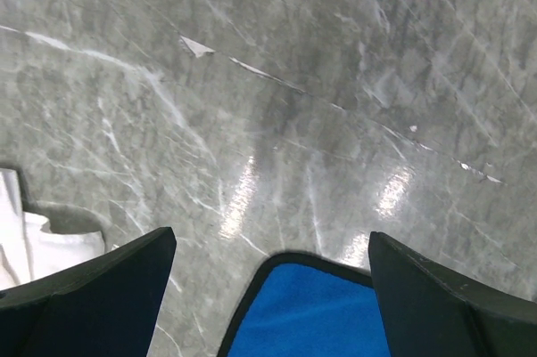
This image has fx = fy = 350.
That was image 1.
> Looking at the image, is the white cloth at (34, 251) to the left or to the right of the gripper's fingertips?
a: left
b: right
a: left
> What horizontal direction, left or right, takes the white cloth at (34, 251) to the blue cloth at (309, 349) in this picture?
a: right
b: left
a: right
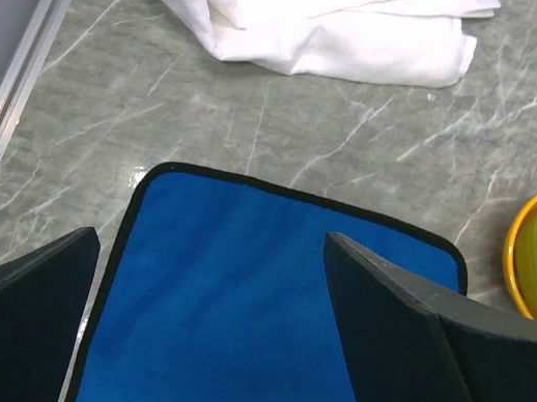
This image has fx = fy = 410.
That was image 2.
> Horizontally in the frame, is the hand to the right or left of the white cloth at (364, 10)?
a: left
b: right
a: left
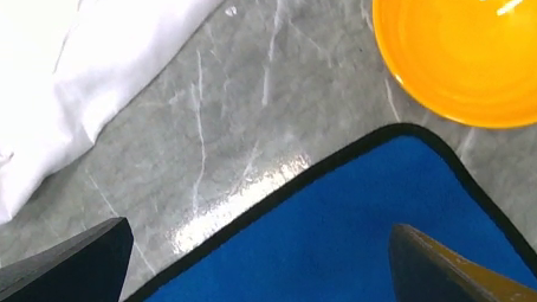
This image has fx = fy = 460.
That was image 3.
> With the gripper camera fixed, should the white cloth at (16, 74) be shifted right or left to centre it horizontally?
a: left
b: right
b: right
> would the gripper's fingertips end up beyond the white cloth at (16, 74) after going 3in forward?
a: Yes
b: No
b: No
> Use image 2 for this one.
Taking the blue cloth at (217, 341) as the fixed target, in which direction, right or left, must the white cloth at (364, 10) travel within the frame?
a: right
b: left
b: left
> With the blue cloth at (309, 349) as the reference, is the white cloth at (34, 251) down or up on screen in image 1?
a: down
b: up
b: up
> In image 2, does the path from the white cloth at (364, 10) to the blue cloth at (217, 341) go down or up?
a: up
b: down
b: down
